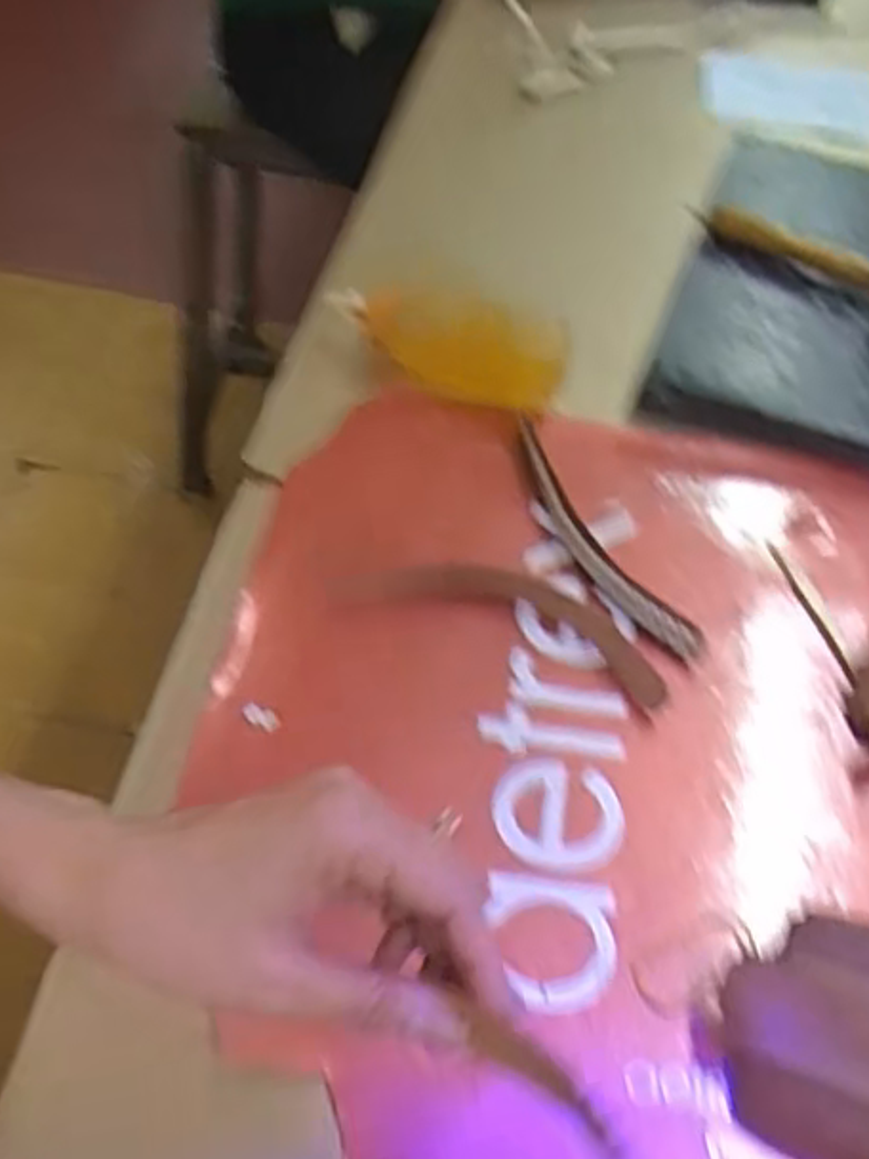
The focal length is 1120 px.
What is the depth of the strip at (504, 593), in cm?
54.5
